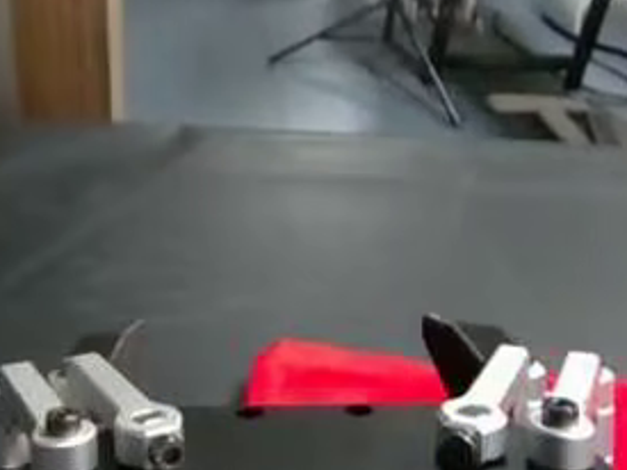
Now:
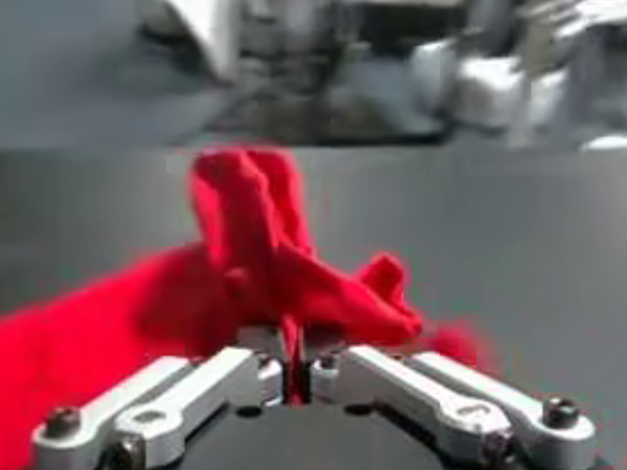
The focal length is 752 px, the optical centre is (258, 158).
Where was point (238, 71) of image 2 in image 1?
out of view
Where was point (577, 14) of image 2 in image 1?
out of view
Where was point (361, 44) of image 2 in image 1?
out of view
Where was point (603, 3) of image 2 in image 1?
out of view
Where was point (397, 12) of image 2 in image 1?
out of view
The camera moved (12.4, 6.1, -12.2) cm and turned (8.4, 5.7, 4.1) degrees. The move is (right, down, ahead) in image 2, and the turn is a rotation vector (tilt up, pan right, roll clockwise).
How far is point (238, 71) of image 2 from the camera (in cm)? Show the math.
In image 1: out of view, so can't triangulate
Depth ≈ 339.9 cm
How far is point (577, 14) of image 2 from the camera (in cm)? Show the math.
In image 1: out of view, so can't triangulate
Depth ≈ 199.9 cm
